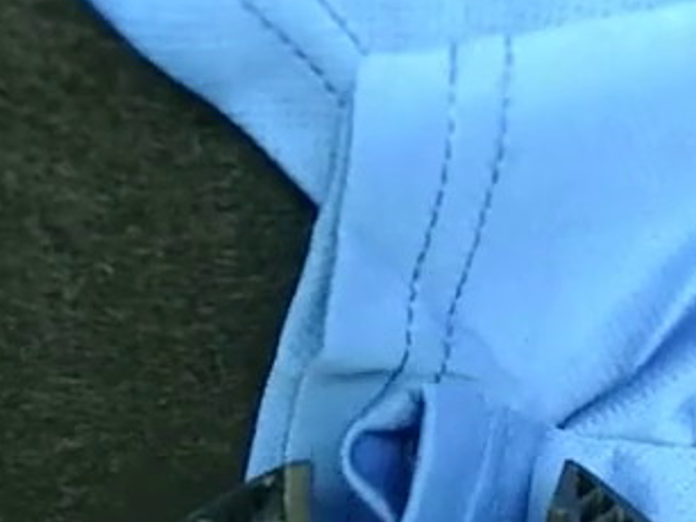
Question: Along the viewing direction, how far away is the point at (x=230, y=341) (centimetres)?
Answer: 14.0 centimeters.

Question: How far back from the lens is the point at (x=431, y=44) (centimetres)?
Answer: 10.9 centimeters.

Question: Could you check which is nearer to the camera, the point at (x=19, y=259) or the point at (x=368, y=100)?
Answer: The point at (x=368, y=100).

Question: What's the range from the camera to the point at (x=53, y=60) (centimetres)?
Answer: 12.1 centimeters.

Question: What is the depth value of the point at (x=375, y=314) (centimetres)?
Answer: 11.8 centimeters.

Question: Estimate how far from the lens the point at (x=635, y=400) is. Measure in centimetres.
Answer: 12.7 centimeters.

Question: Based on this photo, what's the distance between the point at (x=19, y=259) and the point at (x=53, y=60) (centimetres)?
Answer: 2.7 centimeters.

